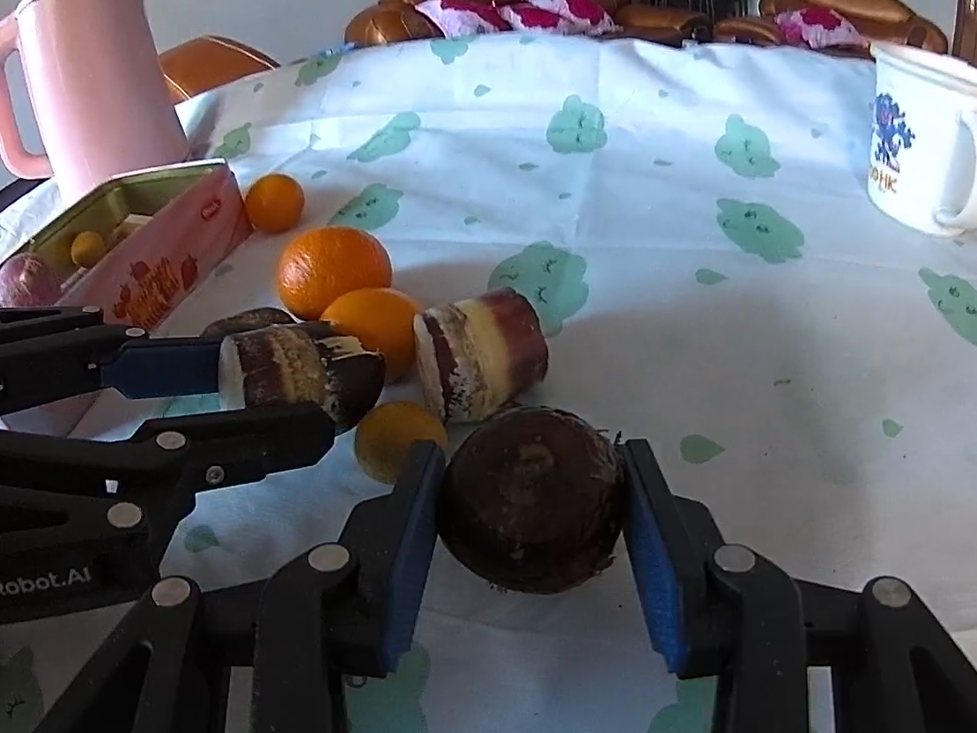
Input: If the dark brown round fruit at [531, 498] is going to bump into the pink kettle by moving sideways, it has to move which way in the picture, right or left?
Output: Left
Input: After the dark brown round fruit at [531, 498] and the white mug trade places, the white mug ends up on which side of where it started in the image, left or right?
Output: Left
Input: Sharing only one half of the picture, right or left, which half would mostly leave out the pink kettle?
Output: Right
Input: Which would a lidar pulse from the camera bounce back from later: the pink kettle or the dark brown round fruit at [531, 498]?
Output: The pink kettle
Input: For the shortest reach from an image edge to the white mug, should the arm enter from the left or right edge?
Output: Right
